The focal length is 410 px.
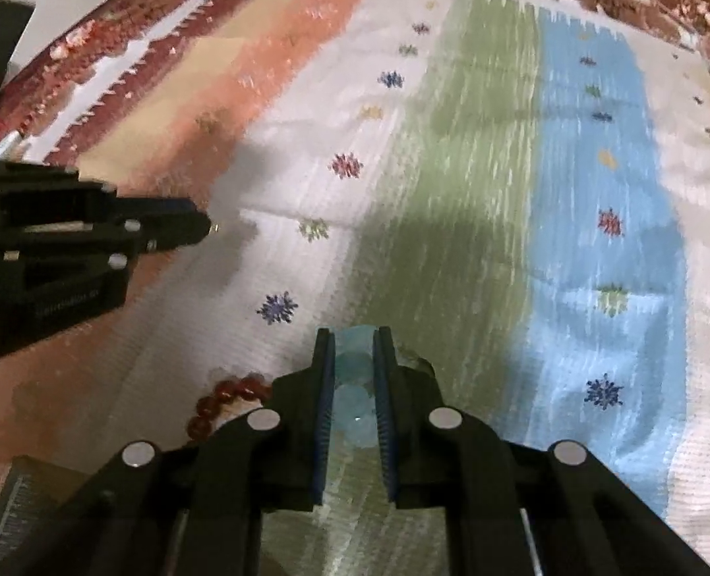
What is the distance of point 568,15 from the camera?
0.374 metres

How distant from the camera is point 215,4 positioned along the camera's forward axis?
1.516 feet

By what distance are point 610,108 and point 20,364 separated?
1.720ft

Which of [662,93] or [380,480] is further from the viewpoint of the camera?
[662,93]

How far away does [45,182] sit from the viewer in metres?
0.139

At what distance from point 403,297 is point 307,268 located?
5.9cm

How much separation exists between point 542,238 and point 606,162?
10.0cm

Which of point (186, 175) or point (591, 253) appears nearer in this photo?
point (591, 253)

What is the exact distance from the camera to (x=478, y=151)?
0.273 metres

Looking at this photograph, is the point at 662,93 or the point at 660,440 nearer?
the point at 660,440

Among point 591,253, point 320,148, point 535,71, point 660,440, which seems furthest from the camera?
point 535,71

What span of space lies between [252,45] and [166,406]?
0.377m

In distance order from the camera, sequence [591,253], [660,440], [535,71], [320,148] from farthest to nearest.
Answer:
1. [535,71]
2. [320,148]
3. [591,253]
4. [660,440]

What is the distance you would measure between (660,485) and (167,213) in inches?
11.19

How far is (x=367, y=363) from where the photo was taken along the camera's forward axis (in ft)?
0.393

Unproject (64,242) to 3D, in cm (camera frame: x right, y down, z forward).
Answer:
(-10.0, -1.3, 11.3)

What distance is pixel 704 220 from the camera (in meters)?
0.221

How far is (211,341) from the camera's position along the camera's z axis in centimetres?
22.1

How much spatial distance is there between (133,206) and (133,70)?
375mm

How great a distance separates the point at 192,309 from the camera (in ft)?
0.760

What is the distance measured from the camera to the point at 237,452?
0.072 metres

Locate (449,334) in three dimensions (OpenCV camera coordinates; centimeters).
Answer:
(5.0, 2.5, 21.2)

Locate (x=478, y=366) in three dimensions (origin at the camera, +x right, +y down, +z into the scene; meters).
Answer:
(0.064, 0.042, 0.202)
